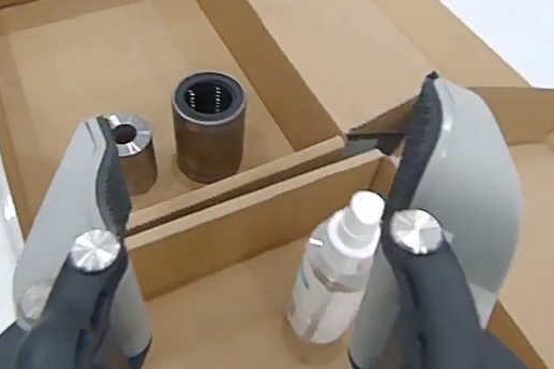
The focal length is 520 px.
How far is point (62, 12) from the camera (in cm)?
50.6
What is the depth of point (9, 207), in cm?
27.0
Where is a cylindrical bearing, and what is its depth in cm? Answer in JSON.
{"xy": [208, 101], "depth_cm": 38.1}
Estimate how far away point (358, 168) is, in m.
0.340
